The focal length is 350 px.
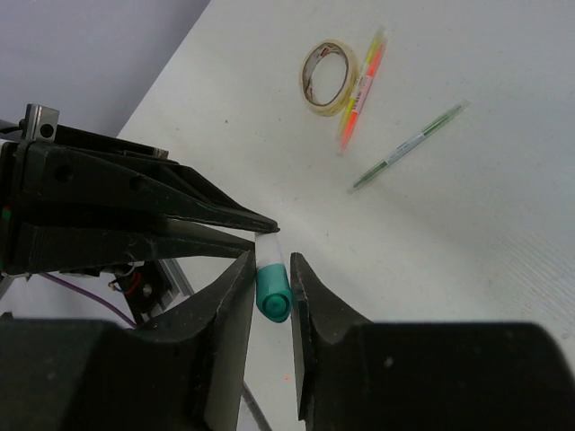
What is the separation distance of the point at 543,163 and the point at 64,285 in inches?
30.99

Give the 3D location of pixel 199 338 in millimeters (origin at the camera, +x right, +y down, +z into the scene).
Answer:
(-17, 23, 68)

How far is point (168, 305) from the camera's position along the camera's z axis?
524 millimetres

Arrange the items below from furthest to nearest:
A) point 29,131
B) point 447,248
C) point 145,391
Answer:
1. point 447,248
2. point 29,131
3. point 145,391

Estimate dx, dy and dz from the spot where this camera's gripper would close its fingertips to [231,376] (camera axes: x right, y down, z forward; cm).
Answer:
(-1.1, 3.2, -4.0)

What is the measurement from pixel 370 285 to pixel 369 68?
264mm

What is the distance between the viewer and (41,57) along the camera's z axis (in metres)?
0.608

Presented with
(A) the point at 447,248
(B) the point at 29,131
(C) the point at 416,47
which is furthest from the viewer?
(C) the point at 416,47

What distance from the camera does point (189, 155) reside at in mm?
590

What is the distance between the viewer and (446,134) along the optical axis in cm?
36.8

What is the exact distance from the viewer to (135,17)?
0.648 meters

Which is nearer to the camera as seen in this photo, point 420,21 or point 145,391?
point 145,391

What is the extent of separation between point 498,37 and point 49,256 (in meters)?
0.438

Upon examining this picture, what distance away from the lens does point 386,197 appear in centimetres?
38.8

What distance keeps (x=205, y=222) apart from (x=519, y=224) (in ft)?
0.928

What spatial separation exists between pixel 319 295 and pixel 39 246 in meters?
0.127

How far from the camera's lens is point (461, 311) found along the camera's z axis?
1.062 ft

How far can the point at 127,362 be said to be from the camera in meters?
0.044

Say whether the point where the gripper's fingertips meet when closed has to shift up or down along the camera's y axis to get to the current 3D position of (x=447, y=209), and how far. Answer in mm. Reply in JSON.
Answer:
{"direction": "up", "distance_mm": 28}

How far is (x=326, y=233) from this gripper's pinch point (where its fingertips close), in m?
0.273

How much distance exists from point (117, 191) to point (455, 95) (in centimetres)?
35.3

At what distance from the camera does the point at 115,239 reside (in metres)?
0.172

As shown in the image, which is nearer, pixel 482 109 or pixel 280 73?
pixel 482 109

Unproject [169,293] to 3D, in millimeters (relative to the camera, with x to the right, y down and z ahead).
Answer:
(-178, 109, 529)

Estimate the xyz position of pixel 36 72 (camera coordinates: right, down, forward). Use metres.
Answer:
(-0.446, -0.264, 0.617)

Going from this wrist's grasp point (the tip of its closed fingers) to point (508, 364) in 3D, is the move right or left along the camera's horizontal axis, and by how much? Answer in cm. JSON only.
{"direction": "right", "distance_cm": 2.6}

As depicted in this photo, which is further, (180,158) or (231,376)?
(180,158)
